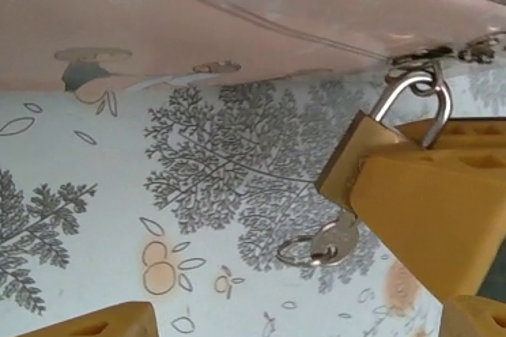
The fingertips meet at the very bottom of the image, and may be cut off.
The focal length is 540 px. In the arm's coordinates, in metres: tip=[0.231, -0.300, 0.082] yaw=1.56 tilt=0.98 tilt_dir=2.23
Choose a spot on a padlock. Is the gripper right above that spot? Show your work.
Padlock: pixel (367, 136)
Where the gripper would land: (87, 278)
Offset right in the picture ~ 0.045 m
Offset up in the picture ~ 0.036 m
Picture right, in the arm's axes = (cos(yaw), sin(yaw)) = (cos(1.56), sin(1.56)) = (0.011, 1.000)
Picture up, in the arm's axes = (-sin(yaw), cos(yaw)) = (-1.000, 0.011)
Move = offset right * picture right + offset up * picture up = 0.045 * (0.011, 1.000) + 0.036 * (-1.000, 0.011) = (-0.036, 0.045) m
Target = tip + move = (0.231, -0.300) + (-0.036, 0.045) = (0.195, -0.255) m
Length of the move = sqrt((-0.036)**2 + 0.045**2) = 0.058 m
Lined up (within 0.02 m)? 0.058 >= 0.02, so no
